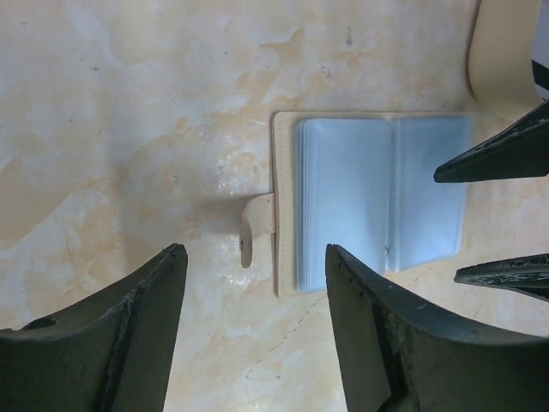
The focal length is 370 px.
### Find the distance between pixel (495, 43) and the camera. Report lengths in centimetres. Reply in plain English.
Along the camera's viewing axis, pixel (495, 43) is 23.6 cm out.

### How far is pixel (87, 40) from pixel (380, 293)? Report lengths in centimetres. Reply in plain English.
distance from pixel (87, 40) to pixel (380, 293) is roughly 14.6 cm

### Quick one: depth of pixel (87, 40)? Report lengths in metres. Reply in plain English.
From where the picture was taken, pixel (87, 40) is about 0.147 m away.

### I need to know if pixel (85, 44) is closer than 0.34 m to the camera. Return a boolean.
True

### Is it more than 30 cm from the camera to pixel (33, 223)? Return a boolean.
False

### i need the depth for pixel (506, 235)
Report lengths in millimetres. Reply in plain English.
The camera is separated from pixel (506, 235) by 316 mm.

